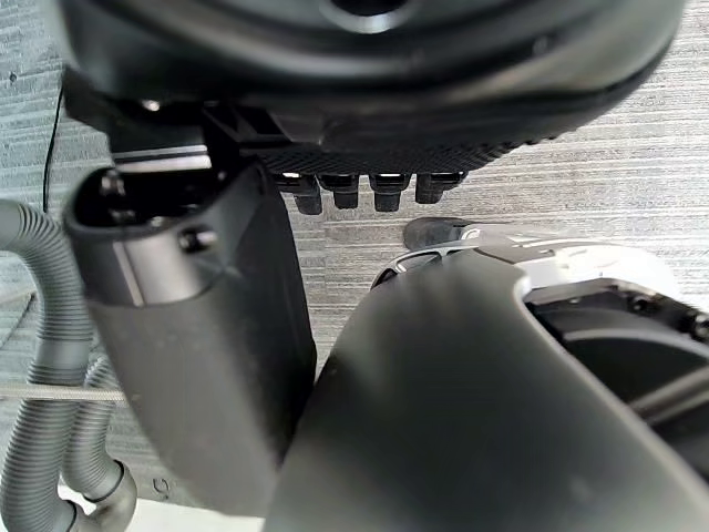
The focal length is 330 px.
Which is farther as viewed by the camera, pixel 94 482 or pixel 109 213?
pixel 94 482

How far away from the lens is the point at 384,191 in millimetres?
124

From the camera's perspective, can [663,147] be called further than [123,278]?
Yes

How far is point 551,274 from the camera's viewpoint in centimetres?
15.4

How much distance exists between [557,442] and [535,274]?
10.4 cm

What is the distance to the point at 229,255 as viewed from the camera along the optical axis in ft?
0.160

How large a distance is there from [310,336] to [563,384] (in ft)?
0.165

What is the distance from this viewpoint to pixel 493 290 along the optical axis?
0.308 ft

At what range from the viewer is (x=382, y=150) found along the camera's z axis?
6.7 cm

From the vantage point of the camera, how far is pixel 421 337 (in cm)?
7.8

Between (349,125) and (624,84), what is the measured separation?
1.82 inches

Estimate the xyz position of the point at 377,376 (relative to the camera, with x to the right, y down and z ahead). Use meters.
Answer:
(0.003, 0.022, 0.070)

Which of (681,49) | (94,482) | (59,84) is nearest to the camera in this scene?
(94,482)

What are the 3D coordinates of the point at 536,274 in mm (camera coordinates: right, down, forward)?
(75, 2, 144)

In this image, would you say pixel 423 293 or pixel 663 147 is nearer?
pixel 423 293

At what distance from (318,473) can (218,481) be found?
0.066 feet

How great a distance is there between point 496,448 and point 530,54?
5.8cm

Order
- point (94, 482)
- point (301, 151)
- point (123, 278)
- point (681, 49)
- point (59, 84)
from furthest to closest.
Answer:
point (59, 84)
point (681, 49)
point (94, 482)
point (301, 151)
point (123, 278)

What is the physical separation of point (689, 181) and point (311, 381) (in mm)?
766

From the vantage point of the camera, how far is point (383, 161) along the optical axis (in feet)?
0.247

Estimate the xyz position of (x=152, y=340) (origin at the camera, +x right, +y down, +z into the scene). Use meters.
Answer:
(-0.030, 0.010, 0.048)

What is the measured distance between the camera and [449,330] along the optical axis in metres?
0.078

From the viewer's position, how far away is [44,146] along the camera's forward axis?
746 mm
